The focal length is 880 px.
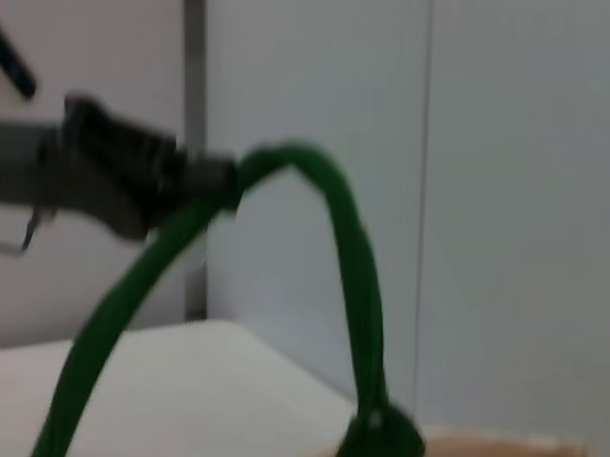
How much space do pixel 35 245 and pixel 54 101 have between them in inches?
5.49

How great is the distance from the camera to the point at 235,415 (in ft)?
2.308

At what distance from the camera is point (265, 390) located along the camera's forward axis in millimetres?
751

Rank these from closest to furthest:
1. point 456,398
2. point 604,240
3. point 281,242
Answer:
point 604,240 → point 456,398 → point 281,242

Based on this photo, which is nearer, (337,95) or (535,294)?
(535,294)

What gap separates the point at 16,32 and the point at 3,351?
0.293 m

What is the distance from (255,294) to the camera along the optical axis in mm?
872

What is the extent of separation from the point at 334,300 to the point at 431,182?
175 millimetres

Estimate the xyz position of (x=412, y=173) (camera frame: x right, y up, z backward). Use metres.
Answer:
(0.077, 0.039, -0.624)

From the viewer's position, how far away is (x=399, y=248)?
649 millimetres

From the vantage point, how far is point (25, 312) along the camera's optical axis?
2.865 feet

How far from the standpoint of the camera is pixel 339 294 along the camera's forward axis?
28.85 inches

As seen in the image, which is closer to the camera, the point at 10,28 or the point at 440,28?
the point at 440,28

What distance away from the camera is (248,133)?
0.851 m

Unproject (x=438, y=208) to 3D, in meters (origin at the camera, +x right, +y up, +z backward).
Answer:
(0.092, 0.014, -0.603)

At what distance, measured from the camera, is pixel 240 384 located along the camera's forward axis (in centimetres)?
76.4

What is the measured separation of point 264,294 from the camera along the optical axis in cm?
85.6

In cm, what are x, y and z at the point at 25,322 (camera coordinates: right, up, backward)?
(-26.9, -9.0, -87.5)

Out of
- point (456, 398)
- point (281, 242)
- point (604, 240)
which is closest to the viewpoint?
point (604, 240)

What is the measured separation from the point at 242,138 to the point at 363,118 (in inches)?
8.51

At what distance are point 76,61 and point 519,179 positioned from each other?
49.2 cm

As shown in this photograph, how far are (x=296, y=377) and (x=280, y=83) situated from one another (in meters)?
0.261

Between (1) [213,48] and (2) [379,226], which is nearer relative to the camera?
(2) [379,226]
